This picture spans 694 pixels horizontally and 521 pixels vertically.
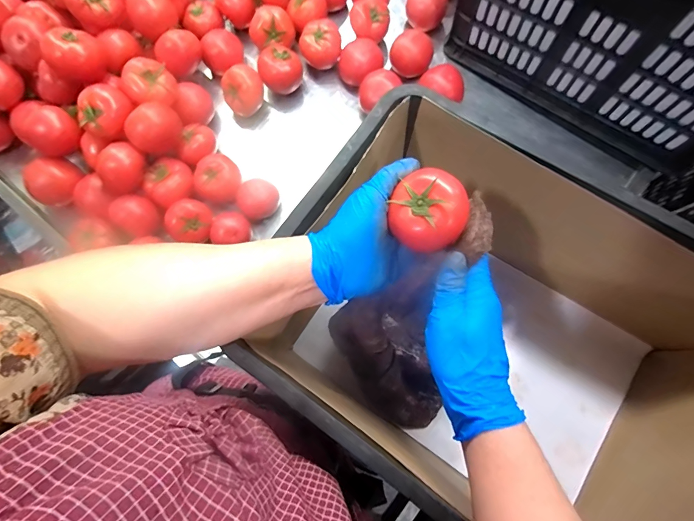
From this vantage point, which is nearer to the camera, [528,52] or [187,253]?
[187,253]

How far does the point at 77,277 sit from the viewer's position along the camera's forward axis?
0.874ft

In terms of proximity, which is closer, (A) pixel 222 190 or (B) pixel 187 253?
(B) pixel 187 253

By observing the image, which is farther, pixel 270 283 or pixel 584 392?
pixel 584 392

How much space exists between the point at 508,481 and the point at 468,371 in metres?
0.073

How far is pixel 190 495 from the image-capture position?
21.1 centimetres

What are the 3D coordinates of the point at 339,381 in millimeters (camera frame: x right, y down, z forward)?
(-12, 184, 565)

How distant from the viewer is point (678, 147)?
1.866ft

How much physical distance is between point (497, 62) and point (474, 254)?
1.717 feet

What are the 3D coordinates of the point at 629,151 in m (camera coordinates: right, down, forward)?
(0.481, -0.186, 0.633)

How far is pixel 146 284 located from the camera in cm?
27.2

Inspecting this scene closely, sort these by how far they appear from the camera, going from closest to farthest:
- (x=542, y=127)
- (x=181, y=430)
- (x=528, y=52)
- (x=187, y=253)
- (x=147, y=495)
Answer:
(x=147, y=495) → (x=181, y=430) → (x=187, y=253) → (x=528, y=52) → (x=542, y=127)

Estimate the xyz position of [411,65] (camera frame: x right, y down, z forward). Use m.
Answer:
(0.113, -0.341, 0.650)

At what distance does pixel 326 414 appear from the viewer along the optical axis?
31.1 centimetres

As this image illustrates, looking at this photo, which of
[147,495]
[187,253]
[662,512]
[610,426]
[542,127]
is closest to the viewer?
[147,495]

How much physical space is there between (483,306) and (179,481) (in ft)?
0.774

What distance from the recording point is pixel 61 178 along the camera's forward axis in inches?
23.38

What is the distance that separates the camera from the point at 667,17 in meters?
0.454

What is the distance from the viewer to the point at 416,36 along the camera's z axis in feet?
2.095

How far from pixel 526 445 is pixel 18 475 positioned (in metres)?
0.292

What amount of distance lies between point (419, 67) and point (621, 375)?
578 millimetres

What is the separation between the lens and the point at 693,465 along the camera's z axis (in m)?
0.374

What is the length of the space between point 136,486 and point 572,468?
53.2 cm
